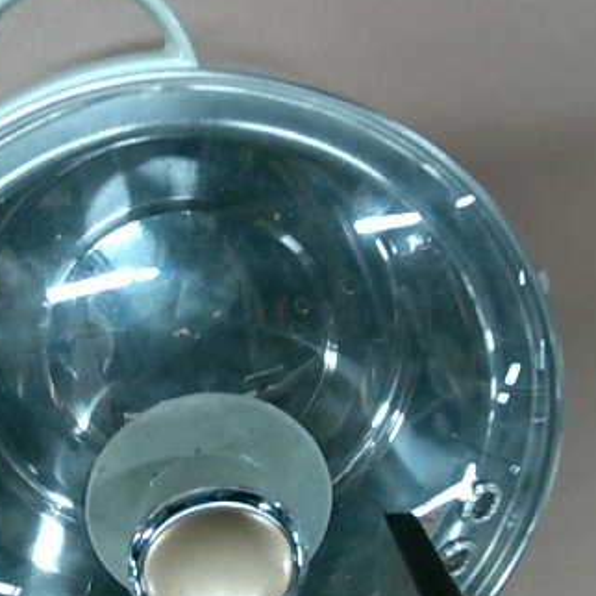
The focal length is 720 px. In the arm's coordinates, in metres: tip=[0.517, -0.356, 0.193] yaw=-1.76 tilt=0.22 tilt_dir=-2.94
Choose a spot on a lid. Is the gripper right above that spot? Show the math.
Lid: pixel (154, 235)
Going straight down, the gripper lands at: (167, 474)
Error right in the picture ≈ -0.001 m
Error up in the picture ≈ 0.027 m
Picture right, in the arm's axes = (cos(yaw), sin(yaw)) = (cos(-1.76), sin(-1.76)) = (-0.188, -0.982)
Picture up, in the arm's axes = (-sin(yaw), cos(yaw)) = (0.982, -0.188)
Move = error right × picture right + error up × picture up = -0.001 × (-0.188, -0.982) + 0.027 × (0.982, -0.188) = (0.027, -0.004) m
Goal = tip + move = (0.517, -0.356) + (0.027, -0.004) = (0.544, -0.360) m
Distance to move = √(0.027² + (-0.004)²) = 0.027 m
Lined up (within 0.02 m)? 0.027 ≥ 0.02, so no
